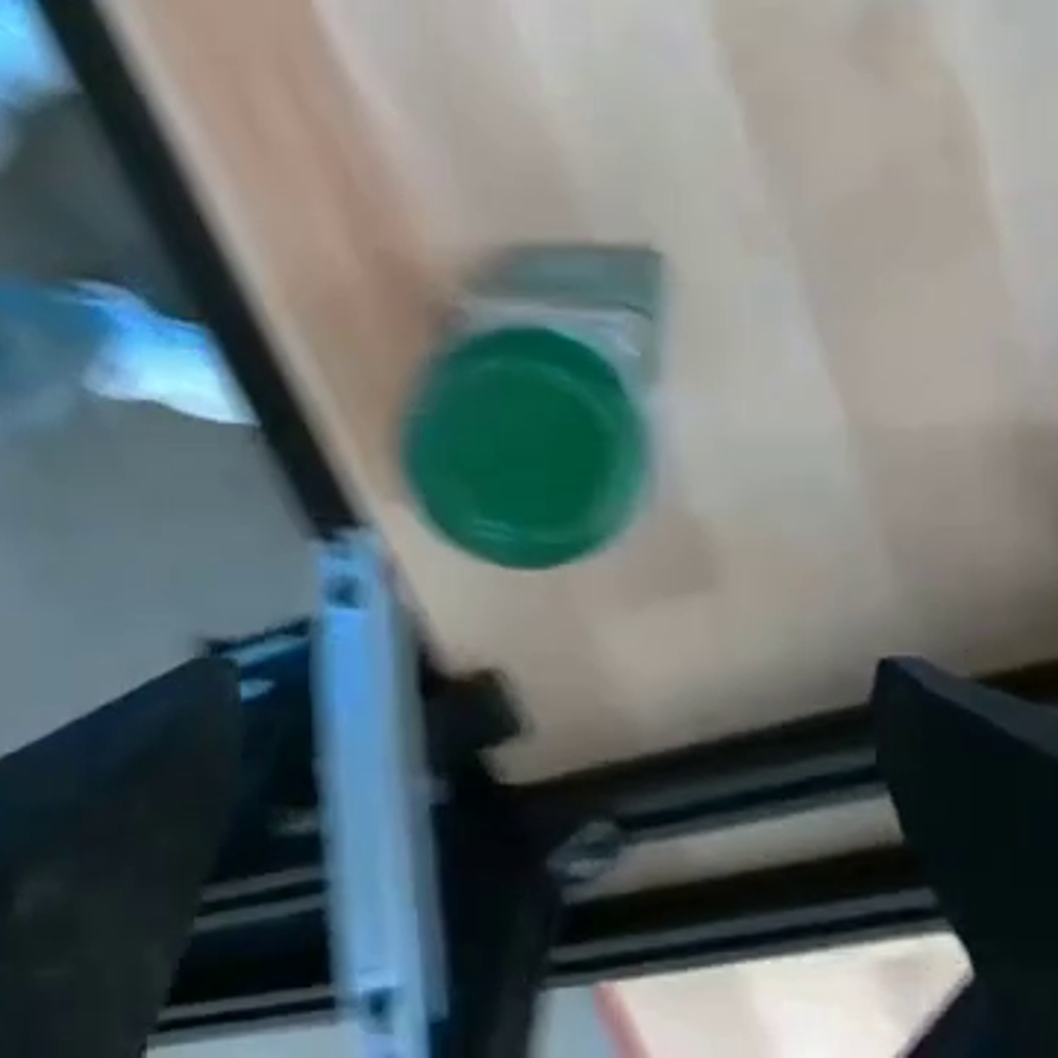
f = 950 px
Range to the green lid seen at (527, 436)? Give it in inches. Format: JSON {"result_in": 6.4}
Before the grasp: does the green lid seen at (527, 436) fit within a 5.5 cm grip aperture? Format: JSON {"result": true}
